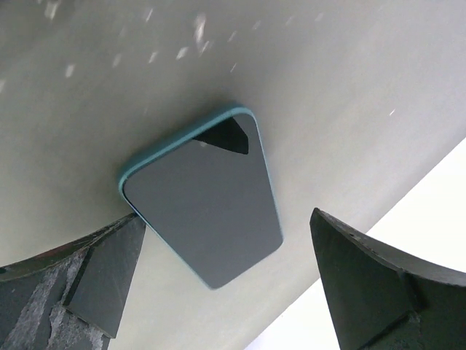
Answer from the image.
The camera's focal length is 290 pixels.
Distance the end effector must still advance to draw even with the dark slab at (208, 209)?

Roughly 0.5 in ahead of the tips.

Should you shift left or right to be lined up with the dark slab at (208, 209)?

left

